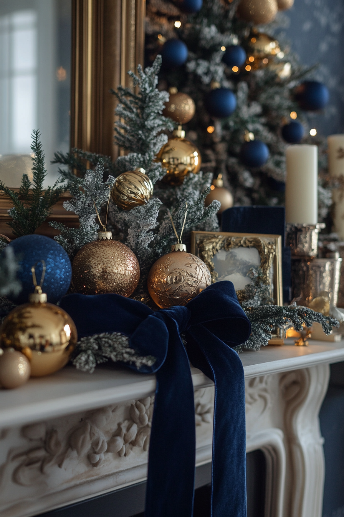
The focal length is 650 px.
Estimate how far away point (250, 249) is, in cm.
86.4
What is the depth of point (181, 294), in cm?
77.4
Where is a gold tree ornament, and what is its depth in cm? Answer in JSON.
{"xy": [106, 266], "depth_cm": 75.0}
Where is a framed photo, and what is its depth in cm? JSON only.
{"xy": [242, 261], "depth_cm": 86.1}
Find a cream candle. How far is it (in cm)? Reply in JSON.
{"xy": [301, 184], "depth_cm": 100.3}
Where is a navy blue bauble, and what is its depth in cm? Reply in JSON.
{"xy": [52, 263], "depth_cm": 68.8}
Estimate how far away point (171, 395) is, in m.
0.671
